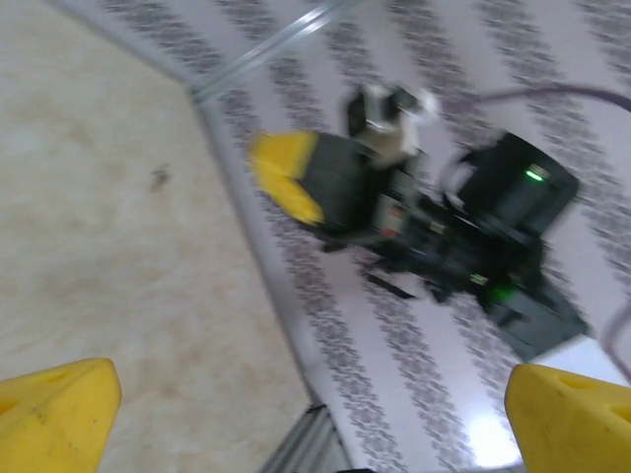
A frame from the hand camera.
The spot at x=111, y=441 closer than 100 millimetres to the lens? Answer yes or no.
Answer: no
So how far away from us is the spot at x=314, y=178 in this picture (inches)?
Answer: 9.6 inches
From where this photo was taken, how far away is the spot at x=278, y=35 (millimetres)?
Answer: 804 millimetres
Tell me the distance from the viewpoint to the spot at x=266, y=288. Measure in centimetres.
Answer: 79.5 centimetres
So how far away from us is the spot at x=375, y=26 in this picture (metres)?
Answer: 0.762 metres
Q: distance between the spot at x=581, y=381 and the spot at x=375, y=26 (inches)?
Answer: 32.3 inches
